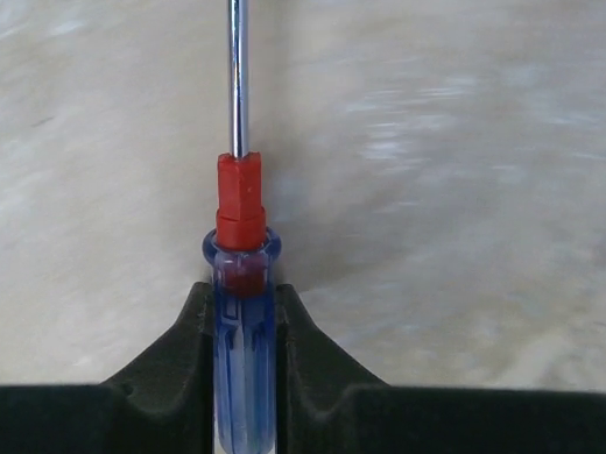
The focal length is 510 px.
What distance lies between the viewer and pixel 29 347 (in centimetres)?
15.5

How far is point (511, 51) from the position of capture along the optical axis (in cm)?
13.1

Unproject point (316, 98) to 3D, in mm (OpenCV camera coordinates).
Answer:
(3, -33, 131)

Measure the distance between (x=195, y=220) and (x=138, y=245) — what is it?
0.02 metres

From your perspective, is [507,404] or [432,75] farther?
[432,75]

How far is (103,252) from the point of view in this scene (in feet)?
0.47

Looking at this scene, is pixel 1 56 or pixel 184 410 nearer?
pixel 184 410

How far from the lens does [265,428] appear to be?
0.15 meters

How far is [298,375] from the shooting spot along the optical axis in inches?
3.20

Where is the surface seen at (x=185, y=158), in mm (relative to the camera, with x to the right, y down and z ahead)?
(-32, -18, 135)

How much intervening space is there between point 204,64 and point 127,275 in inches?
2.58

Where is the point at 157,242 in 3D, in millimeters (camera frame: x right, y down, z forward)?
(-42, 5, 144)

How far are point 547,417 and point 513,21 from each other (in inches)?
4.63

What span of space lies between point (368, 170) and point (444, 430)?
0.366 ft

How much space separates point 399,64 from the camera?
0.13 metres

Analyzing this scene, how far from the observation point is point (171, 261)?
0.15m

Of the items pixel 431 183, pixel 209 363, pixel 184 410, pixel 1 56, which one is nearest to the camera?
pixel 184 410

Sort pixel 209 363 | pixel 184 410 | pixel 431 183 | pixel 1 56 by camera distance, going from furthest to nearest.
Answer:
1. pixel 431 183
2. pixel 1 56
3. pixel 209 363
4. pixel 184 410

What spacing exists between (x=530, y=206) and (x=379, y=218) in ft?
0.14

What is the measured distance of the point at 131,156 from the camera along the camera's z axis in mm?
133

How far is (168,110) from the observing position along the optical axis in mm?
129

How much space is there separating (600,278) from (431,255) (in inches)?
2.12

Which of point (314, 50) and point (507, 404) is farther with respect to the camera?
point (314, 50)
